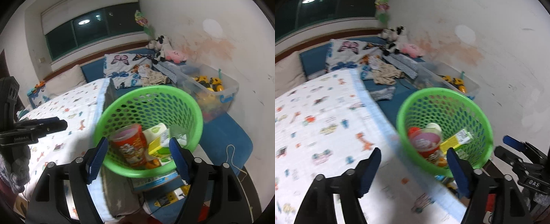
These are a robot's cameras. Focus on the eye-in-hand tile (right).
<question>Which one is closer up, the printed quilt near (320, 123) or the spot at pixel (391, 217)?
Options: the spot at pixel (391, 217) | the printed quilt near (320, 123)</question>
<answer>the spot at pixel (391, 217)</answer>
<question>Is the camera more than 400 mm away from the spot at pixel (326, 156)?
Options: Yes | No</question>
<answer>No</answer>
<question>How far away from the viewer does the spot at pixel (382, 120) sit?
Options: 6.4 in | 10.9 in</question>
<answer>10.9 in</answer>
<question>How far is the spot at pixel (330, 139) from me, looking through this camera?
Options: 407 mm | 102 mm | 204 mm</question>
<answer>204 mm</answer>
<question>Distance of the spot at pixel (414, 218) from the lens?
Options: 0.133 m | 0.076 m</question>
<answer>0.133 m</answer>
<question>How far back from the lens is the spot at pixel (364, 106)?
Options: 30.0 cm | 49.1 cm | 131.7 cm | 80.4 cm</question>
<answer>30.0 cm</answer>
